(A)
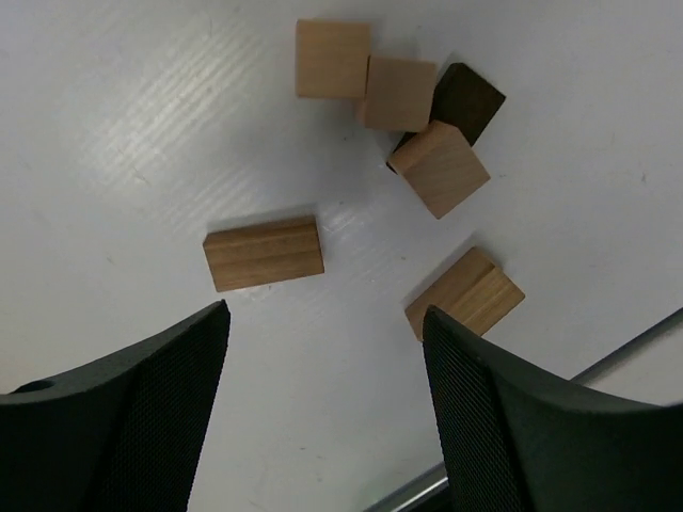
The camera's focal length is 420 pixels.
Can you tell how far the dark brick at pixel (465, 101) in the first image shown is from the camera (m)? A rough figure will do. It's about 0.20 m away.
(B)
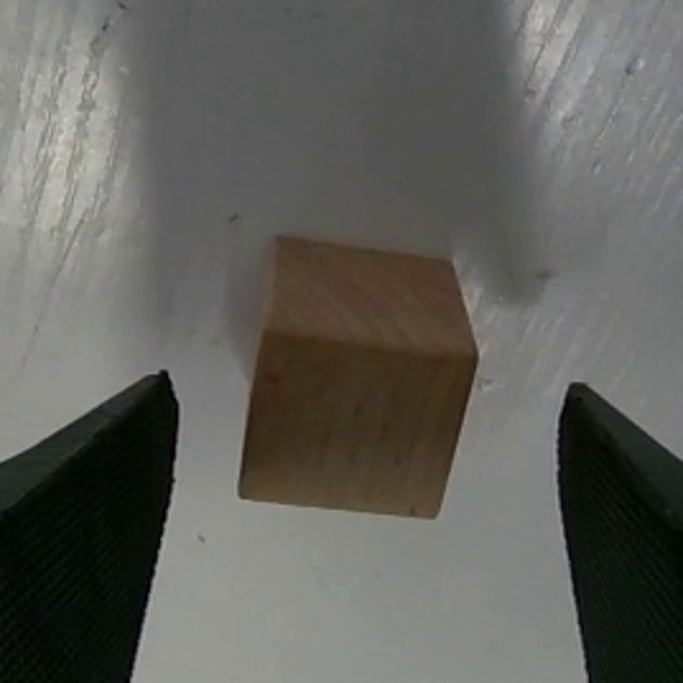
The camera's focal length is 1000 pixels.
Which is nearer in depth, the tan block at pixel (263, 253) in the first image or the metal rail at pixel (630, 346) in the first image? That would be the tan block.
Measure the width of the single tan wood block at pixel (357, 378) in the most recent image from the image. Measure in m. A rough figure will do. I'd put it at 0.03 m.
